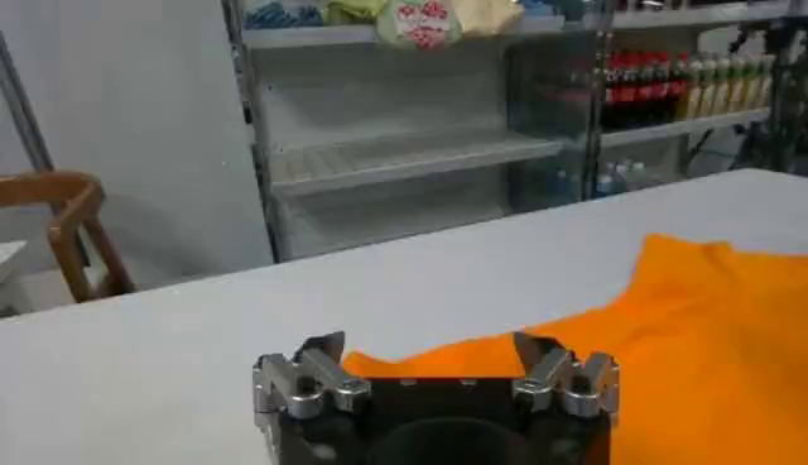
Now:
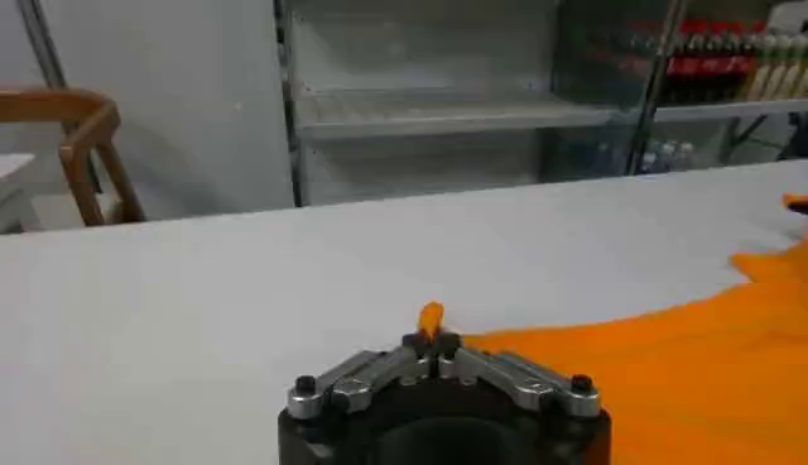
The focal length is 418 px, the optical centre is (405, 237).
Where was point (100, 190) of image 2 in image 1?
[88, 263]
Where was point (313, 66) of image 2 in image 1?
[284, 128]
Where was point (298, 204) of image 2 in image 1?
[276, 259]
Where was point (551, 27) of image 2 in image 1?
[500, 71]
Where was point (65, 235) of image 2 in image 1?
[57, 313]
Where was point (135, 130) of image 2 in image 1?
[120, 202]
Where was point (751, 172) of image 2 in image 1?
[668, 191]
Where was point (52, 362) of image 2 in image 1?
[50, 422]
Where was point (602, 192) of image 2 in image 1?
[534, 224]
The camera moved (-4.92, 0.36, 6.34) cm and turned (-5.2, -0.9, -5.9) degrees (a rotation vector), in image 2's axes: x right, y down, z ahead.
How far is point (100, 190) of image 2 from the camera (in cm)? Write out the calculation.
Same point in image 1: (88, 263)
Lens distortion: small
With the camera's turn undone = (88, 263) rotated by (5.2, 0.9, 5.9) degrees = (99, 193)
Parallax in y = 193 - 190 = 3 px, too small to triangulate
Estimated depth ≈ 148.1 cm
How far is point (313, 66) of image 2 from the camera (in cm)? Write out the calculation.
Same point in image 1: (284, 128)
Lens distortion: small
With the camera's turn undone = (284, 128) rotated by (5.2, 0.9, 5.9) degrees = (302, 75)
Parallax in x = 302 - 313 = -11 px
Pixels from centre = 302 - 405 = -103 px
Depth = (focal length · move right - pixels from centre · move ahead) / parallax = (418 · (-4.92) - (-103) · 6.34) / (-11) = (-2056.56 - (-653.02)) / (-11) = -1403.54 / (-11) = 127.6 cm
